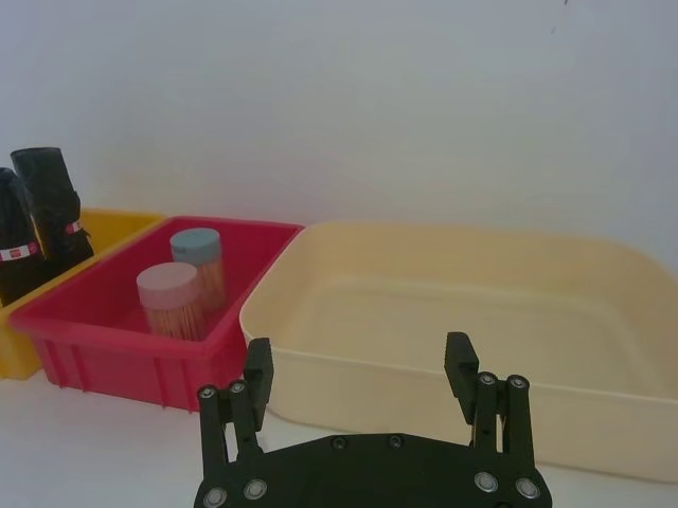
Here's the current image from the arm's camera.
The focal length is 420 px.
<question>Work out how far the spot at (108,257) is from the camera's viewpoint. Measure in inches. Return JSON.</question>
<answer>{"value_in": 16.6}</answer>
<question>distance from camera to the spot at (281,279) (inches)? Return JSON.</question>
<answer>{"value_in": 15.8}</answer>
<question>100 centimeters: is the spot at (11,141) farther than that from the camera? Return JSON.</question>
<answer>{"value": false}</answer>
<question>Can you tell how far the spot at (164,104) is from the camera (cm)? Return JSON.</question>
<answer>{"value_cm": 54.1}</answer>
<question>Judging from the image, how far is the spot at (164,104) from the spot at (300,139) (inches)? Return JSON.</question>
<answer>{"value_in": 7.3}</answer>
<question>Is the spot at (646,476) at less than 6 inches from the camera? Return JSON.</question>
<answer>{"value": false}</answer>
